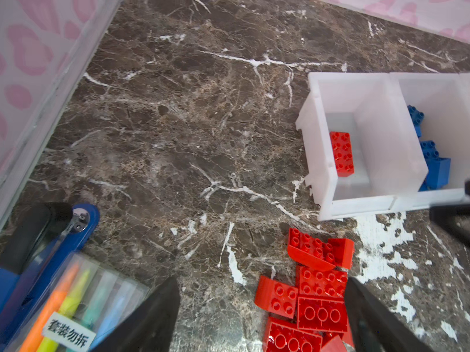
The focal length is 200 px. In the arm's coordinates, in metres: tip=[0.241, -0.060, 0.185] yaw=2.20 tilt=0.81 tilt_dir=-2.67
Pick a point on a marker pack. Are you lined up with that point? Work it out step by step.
Marker pack: pixel (70, 305)
Going straight down, the gripper lands at: (239, 261)
Error right in the picture: about -0.181 m
Error up in the picture: about -0.038 m
Picture right, in the arm's axes = (cos(yaw), sin(yaw)) = (cos(2.20), sin(2.20)) = (-0.589, 0.808)
Picture up, in the arm's axes = (-sin(yaw), cos(yaw)) = (-0.808, -0.589)
Move = error right * picture right + error up * picture up = -0.181 * (-0.589, 0.808) + (-0.038) * (-0.808, -0.589) = (0.137, -0.124) m
Target = tip + move = (0.241, -0.060) + (0.137, -0.124) = (0.378, -0.184) m
Distance to move = sqrt(0.137^2 + (-0.124)^2) = 0.185 m
Lined up (within 0.02 m)? 0.185 >= 0.02, so no
